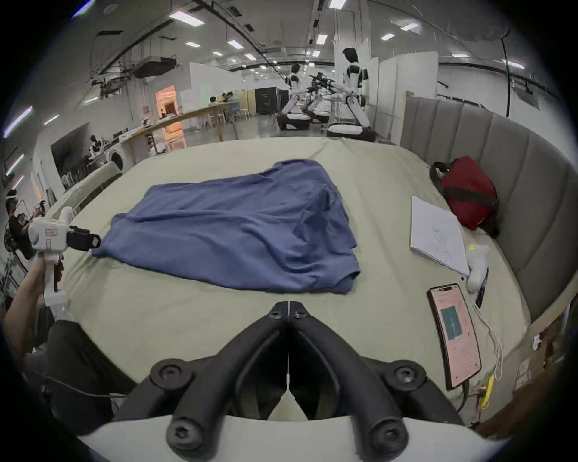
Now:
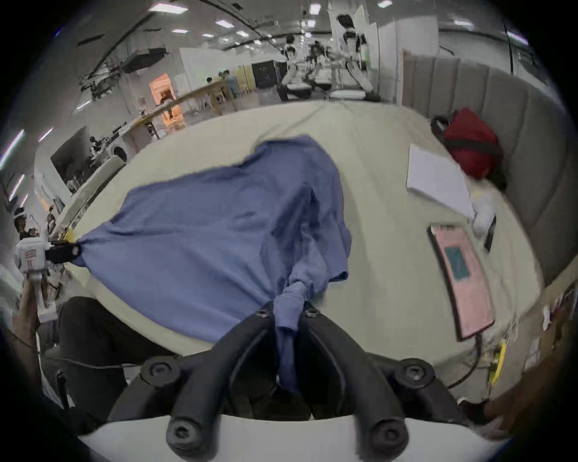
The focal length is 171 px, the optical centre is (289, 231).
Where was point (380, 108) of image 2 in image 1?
[380, 150]
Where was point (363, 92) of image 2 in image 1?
[360, 127]
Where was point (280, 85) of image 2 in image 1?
[280, 113]
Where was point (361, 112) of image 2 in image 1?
[362, 153]
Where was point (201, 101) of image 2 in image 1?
[202, 120]
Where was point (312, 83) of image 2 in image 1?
[311, 114]
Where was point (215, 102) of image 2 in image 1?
[217, 122]
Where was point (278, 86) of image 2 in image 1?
[278, 114]
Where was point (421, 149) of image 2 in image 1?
[421, 201]
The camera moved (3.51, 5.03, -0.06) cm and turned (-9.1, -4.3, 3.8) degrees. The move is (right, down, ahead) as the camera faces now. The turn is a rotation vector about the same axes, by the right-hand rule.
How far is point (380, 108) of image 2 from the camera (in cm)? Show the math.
In image 1: (380, 150)
Lens distortion: too large to triangulate
Estimated depth ~ 61.4 cm
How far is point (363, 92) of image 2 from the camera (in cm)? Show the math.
In image 1: (360, 127)
Lens distortion: too large to triangulate
Estimated depth ~ 160.5 cm
